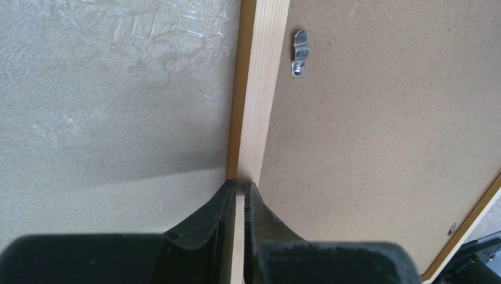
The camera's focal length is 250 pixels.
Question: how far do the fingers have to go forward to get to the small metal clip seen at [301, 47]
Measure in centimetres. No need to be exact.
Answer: 4 cm

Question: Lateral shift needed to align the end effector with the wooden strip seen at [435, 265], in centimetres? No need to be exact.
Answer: right: 27 cm

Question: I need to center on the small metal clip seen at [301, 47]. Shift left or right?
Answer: right

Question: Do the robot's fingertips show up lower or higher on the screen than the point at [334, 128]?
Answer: lower

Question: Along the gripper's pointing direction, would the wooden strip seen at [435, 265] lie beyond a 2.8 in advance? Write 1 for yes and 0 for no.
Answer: 0

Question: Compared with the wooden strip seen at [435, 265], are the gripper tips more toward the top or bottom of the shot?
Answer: top

